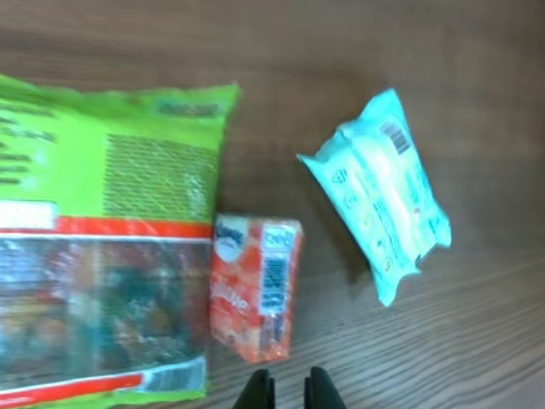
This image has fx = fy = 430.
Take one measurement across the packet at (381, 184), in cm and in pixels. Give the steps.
True size ≈ 10.9 cm
Opposite edges: (346, 123), (422, 255)
Size in the image = √((422 - 346)² + (255 - 123)²) = 152 px
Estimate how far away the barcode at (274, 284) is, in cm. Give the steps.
True size ≈ 2.8 cm
Opposite edges: (272, 312), (276, 258)
Size in the image = √((276 - 272)² + (312 - 258)²) = 54 px
Distance = focal length × true size / size in the image = 430 × 2.8 / 54 = 22.3 cm
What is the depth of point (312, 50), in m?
0.27
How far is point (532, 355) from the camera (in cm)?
49.6
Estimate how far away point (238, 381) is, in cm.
27.4
